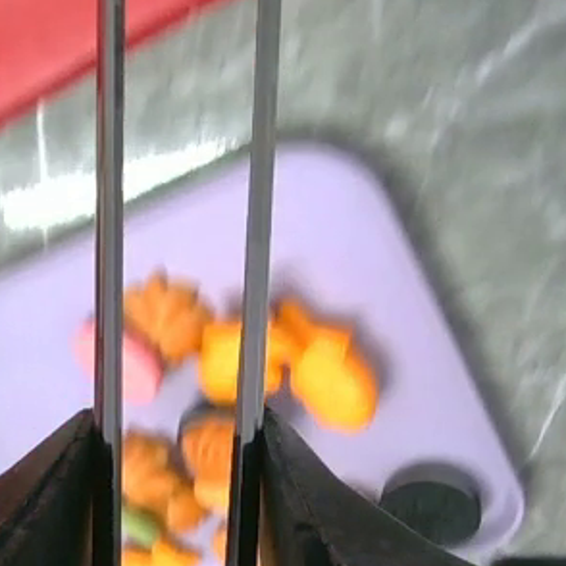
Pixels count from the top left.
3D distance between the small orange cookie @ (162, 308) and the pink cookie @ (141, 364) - 2.8 centimetres
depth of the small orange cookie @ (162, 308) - 32.3 centimetres
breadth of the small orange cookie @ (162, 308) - 3.7 centimetres
